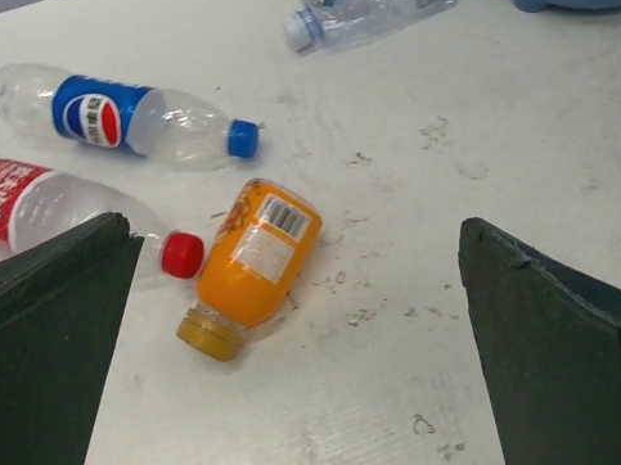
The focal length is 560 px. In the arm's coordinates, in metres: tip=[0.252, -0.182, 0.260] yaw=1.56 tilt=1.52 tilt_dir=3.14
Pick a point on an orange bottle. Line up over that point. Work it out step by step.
Orange bottle: at (268, 234)
Going straight down, the gripper lands at: (333, 424)
Error right in the image ≈ -0.038 m
Error up in the image ≈ 0.103 m
Image right, in the arm's axes = (cos(yaw), sin(yaw)) = (cos(1.56), sin(1.56)) = (0.011, 1.000)
Image up, in the arm's axes = (-sin(yaw), cos(yaw)) = (-1.000, 0.011)
Move = error right × image right + error up × image up = -0.038 × (0.011, 1.000) + 0.103 × (-1.000, 0.011) = (-0.103, -0.037) m
New position = tip + move = (0.252, -0.182) + (-0.103, -0.037) = (0.149, -0.219) m
Length of the move = √((-0.103)² + (-0.037)²) = 0.109 m
Lined up before moving (within 0.02 m)? 0.109 ≥ 0.02, so no
